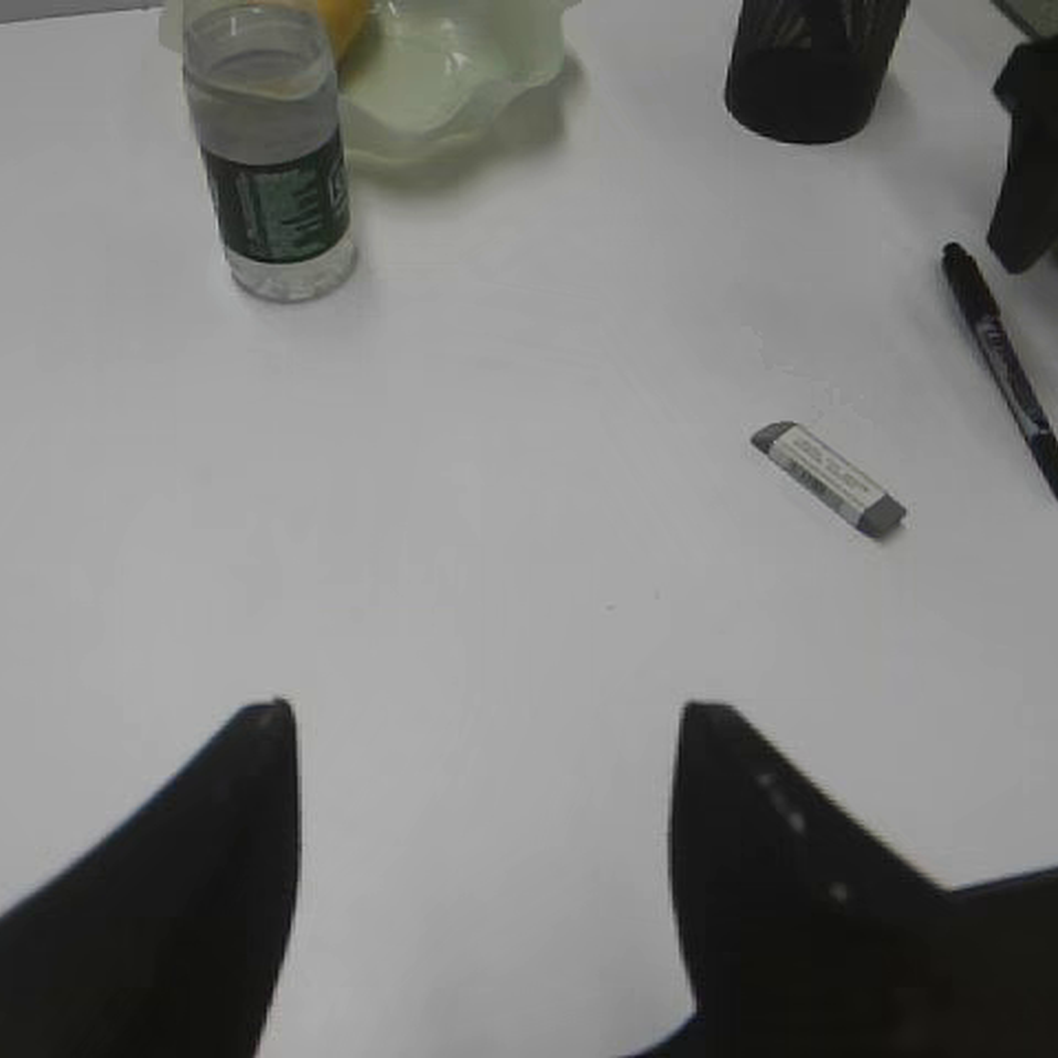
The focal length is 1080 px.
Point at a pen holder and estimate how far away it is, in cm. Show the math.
Location: (807, 65)
Edges: (730, 71), (884, 71)
Size in the image = 884 - 730 = 154 px
True size ≈ 7.4 cm
Distance from the camera = focal length * true size / size in the image = 1080 * 7.4 / 154 = 51.9 cm
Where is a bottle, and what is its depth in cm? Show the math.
Location: (261, 71)
Edges: (204, 155), (340, 139)
Size in the image = sqrt((340 - 204)^2 + (155 - 139)^2) = 137 px
True size ≈ 5.5 cm
Distance from the camera = focal length * true size / size in the image = 1080 * 5.5 / 137 = 43.4 cm
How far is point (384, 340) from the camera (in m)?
0.477
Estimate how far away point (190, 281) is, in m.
0.501
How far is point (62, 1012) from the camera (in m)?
0.065
